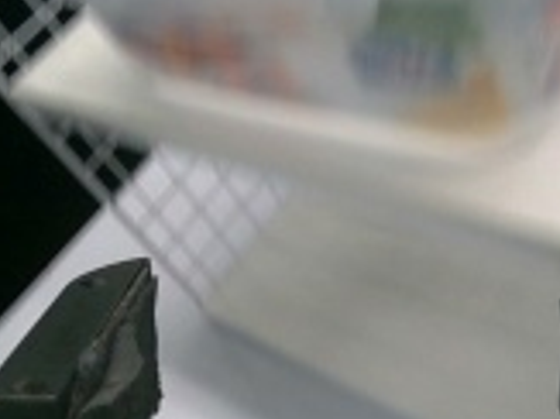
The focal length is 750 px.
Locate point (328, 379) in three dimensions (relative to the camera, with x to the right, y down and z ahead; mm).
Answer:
(28, 98, 422)

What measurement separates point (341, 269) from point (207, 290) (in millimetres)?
104

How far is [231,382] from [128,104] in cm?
20.7

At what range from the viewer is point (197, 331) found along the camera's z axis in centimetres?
49.7

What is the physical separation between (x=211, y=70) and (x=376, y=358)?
7.91 inches

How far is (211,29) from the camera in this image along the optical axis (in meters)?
0.253

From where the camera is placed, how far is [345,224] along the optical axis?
488 millimetres

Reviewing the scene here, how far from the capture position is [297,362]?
440mm

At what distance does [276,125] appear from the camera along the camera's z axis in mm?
265

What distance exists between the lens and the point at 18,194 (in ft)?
3.556

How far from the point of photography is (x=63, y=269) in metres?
0.615

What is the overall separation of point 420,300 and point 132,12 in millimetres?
230

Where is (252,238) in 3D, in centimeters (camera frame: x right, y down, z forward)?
(-1.9, 2.1, 52.4)

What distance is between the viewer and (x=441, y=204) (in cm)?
21.9

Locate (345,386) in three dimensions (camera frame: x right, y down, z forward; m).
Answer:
(0.037, 0.100, 0.413)

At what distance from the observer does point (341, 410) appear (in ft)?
1.325
